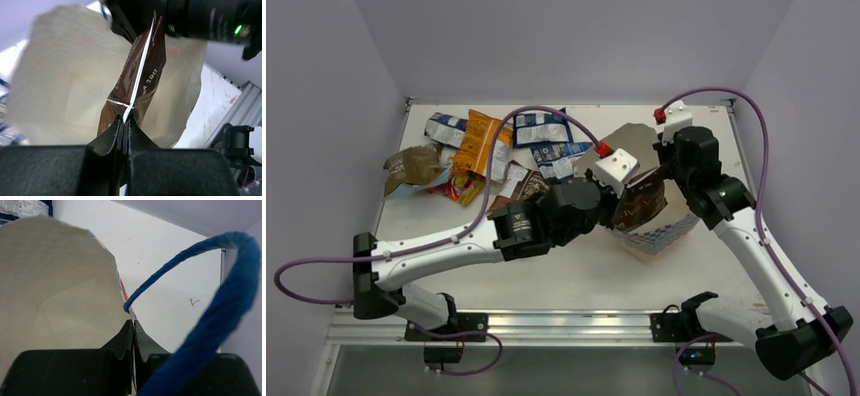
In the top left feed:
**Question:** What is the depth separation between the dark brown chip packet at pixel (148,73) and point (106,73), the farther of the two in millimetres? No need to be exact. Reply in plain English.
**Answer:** In this image, point (106,73) is behind the dark brown chip packet at pixel (148,73) by roughly 377 millimetres.

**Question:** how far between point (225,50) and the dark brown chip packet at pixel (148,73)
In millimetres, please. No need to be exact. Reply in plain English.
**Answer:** The distance from point (225,50) to the dark brown chip packet at pixel (148,73) is 551 millimetres.

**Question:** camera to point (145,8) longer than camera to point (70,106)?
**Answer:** no

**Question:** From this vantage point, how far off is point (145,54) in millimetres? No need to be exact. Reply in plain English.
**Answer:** Point (145,54) sits 122 millimetres from the camera.

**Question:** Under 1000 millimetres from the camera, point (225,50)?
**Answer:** yes

